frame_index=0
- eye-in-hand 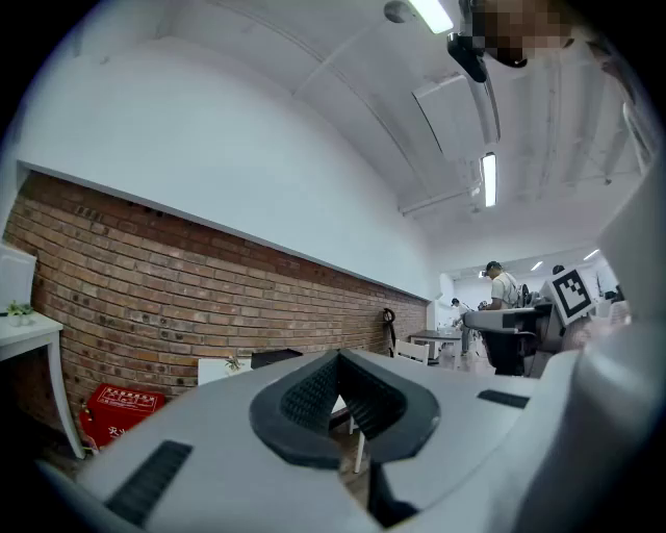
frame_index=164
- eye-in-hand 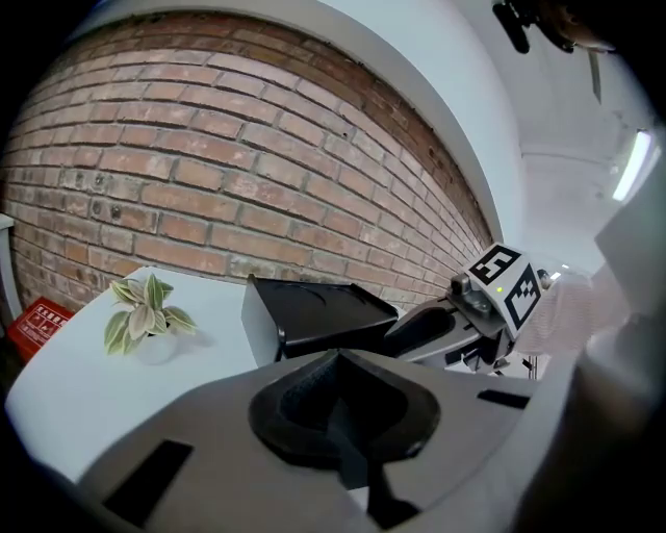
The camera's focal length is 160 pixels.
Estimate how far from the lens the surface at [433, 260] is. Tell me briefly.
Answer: The depth of the surface at [433, 260] is 0.663m.
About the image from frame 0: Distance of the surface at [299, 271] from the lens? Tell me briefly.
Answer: The surface at [299, 271] lies at roughly 1.118m from the camera.
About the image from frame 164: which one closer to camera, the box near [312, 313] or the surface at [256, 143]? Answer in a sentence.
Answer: Depth-wise, of the box near [312, 313] and the surface at [256, 143], the nearer is the box near [312, 313].
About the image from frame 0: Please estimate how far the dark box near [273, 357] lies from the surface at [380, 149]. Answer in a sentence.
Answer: The distance separating the dark box near [273, 357] and the surface at [380, 149] is roughly 2.517m.
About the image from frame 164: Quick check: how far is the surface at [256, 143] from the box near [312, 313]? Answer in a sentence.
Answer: Measured point to point, the surface at [256, 143] and the box near [312, 313] are 0.360m apart.
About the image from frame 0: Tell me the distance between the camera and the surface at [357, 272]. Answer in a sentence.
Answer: The surface at [357, 272] has a depth from the camera of 1.377m.
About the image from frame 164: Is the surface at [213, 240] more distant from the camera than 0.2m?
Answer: yep
